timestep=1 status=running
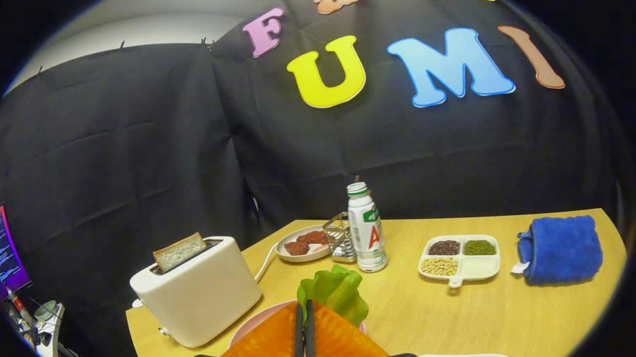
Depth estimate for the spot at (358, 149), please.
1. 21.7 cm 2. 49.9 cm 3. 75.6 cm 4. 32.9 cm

3

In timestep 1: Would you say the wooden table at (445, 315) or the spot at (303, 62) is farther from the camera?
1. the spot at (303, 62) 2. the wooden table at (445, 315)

1

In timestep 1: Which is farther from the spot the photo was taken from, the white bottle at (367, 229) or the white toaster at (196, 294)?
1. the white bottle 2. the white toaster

1

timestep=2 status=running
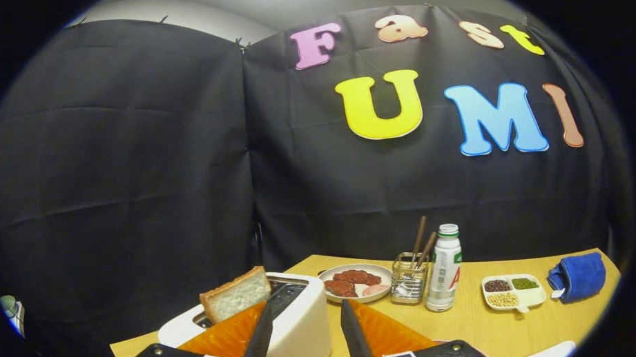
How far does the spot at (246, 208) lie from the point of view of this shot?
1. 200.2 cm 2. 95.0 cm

2

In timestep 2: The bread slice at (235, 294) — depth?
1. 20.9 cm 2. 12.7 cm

1

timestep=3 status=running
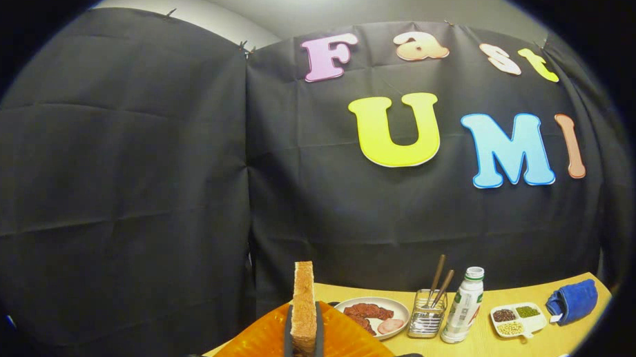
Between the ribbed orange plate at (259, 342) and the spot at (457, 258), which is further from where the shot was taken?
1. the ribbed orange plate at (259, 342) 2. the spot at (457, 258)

2

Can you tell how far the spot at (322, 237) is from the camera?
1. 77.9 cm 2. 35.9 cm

1

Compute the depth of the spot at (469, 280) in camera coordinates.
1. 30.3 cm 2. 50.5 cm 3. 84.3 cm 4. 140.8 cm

1

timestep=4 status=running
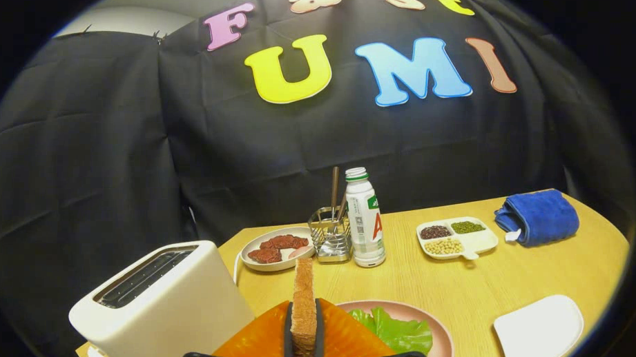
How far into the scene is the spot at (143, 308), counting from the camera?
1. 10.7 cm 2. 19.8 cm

1

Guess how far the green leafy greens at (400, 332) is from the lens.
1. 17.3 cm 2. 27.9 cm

1

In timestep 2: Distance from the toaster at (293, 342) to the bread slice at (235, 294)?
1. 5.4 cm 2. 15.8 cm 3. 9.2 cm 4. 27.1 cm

3

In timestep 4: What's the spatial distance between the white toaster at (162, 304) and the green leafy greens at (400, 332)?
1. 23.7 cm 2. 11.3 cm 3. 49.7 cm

1

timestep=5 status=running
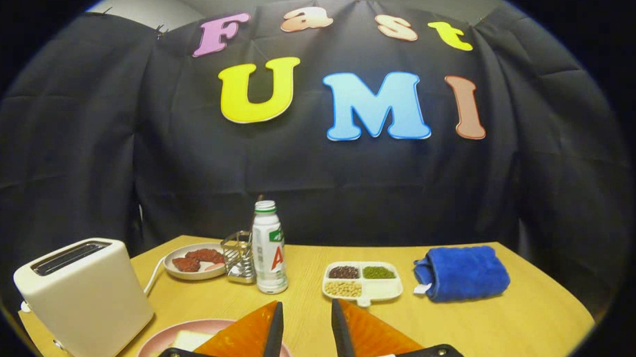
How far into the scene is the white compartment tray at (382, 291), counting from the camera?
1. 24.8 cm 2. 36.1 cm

2

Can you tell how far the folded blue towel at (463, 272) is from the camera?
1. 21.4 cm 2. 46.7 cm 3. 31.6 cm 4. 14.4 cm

3

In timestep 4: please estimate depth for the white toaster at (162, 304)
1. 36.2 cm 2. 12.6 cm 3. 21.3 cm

2

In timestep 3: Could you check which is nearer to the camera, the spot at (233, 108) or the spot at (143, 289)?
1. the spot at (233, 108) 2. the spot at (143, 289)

2

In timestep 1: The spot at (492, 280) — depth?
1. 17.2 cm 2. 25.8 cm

2

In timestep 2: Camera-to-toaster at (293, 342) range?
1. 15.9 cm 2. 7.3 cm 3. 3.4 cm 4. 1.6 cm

1

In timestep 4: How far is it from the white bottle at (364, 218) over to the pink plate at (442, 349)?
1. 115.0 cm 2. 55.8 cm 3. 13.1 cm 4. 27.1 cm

4

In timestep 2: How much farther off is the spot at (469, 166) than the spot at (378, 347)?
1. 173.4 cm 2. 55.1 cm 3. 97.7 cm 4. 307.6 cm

2

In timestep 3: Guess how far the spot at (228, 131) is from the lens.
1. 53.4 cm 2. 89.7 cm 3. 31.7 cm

2

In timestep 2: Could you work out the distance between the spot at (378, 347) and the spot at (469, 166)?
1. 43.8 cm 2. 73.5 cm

2

